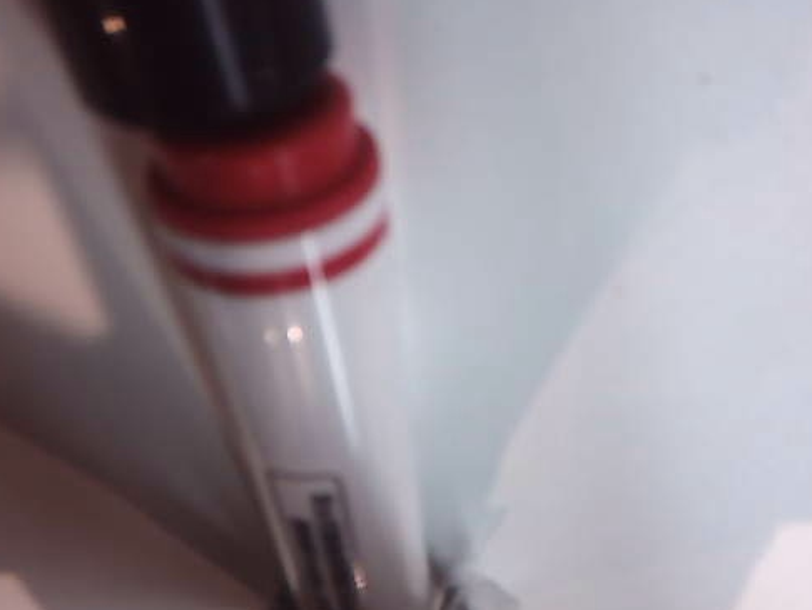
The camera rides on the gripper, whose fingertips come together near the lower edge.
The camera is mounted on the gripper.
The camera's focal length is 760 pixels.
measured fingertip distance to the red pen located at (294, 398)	4.5 centimeters
